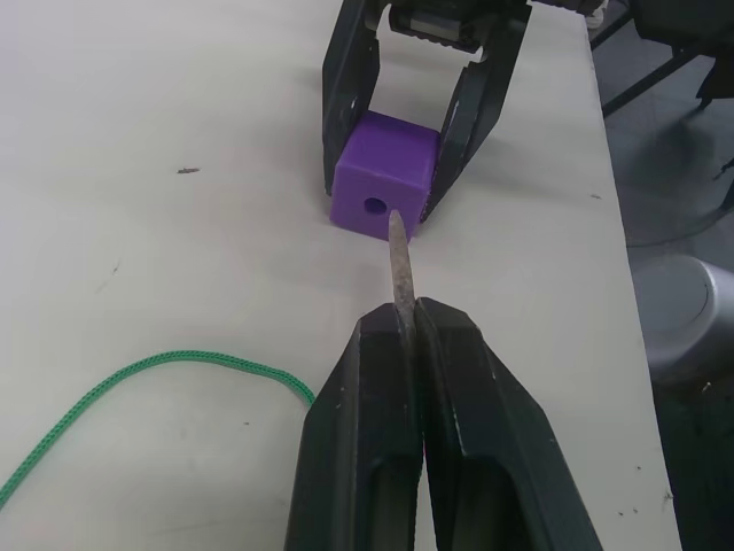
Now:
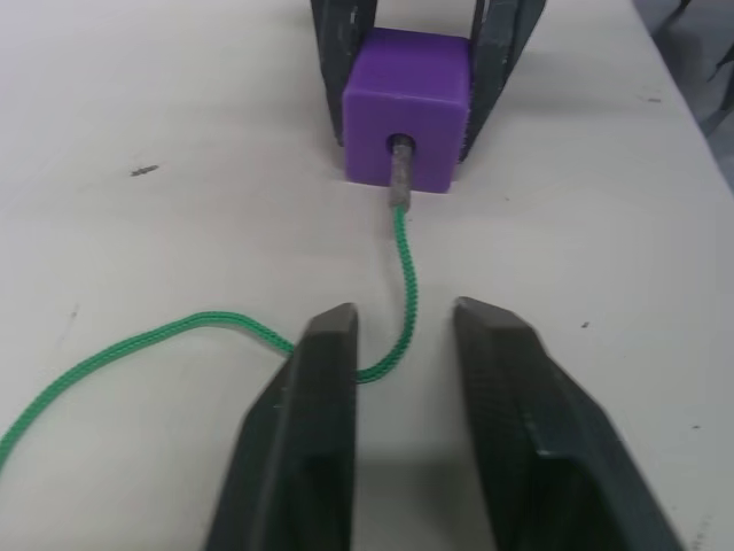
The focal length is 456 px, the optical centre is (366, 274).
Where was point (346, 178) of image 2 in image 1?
[330, 222]
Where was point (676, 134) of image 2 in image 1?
[607, 234]
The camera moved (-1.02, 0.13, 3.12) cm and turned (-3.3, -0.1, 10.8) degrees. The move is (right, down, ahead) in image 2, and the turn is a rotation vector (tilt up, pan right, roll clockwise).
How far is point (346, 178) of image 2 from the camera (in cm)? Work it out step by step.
Same point in image 1: (330, 222)
Lens distortion: small
Without the rotation = (330, 222) rotated by (3.3, 0.1, -10.8) degrees = (319, 203)
Disparity in x = 319 − 346 = -27 px
Pixels from centre = 319 − 366 = -47 px
Depth = (focal length × move right − pixels from centre × move ahead) / disparity = (456 × (-1.02) − (-47) × 3.12) / (-27) = (-465.12 − (-146.64)) / (-27) = -318.48 / (-27) = 11.8 cm
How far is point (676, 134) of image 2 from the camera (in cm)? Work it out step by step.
Same point in image 1: (607, 234)
Lens distortion: small
Without the rotation = (607, 234) rotated by (3.3, 0.1, -10.8) degrees = (596, 162)
Disparity in x = 596 − 676 = -80 px
Pixels from centre = 596 − 366 = 230 px
Depth = (focal length × move right − pixels from centre × move ahead) / disparity = (456 × (-1.02) − 230 × 3.12) / (-80) = (-465.12 − 717.6) / (-80) = -1182.72 / (-80) = 14.8 cm
